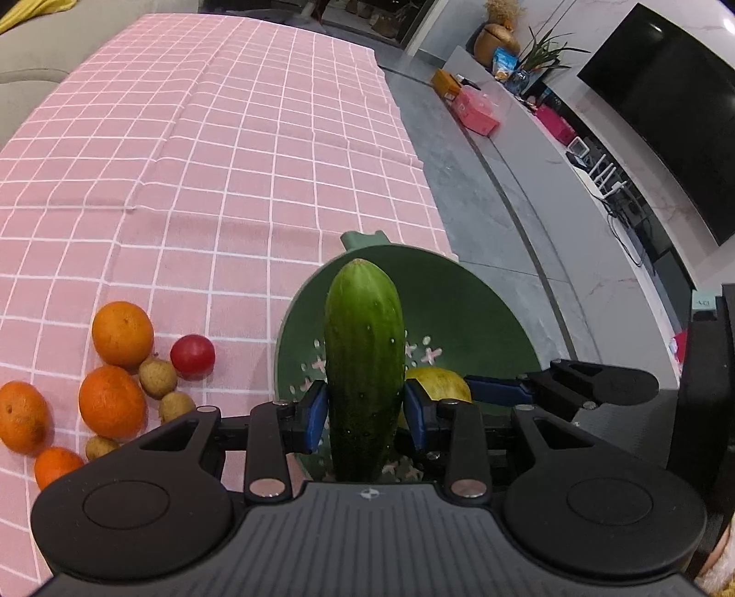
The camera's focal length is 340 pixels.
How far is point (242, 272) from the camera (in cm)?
26.2
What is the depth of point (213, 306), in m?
0.238
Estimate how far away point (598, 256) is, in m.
1.179
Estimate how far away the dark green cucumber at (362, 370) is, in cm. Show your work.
Actual size ≈ 3.0 cm
Opposite edges: (326, 371), (405, 370)
Size in pixels = sqrt((405 - 326)^2 + (371 - 370)^2) = 79 px
Depth = focal length * actual size / size in pixels = 340 * 3.0 / 79 = 12.9 cm
